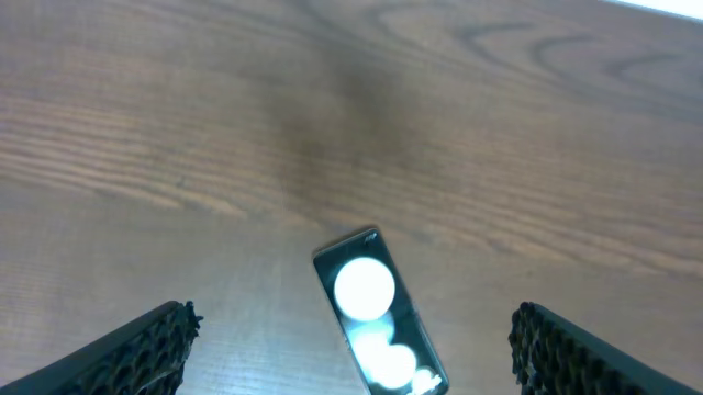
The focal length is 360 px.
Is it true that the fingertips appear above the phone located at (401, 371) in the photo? yes
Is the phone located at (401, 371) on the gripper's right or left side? right
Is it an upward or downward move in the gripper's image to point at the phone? down
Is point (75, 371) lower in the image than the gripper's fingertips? yes
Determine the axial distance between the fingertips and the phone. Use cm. 14.8 cm
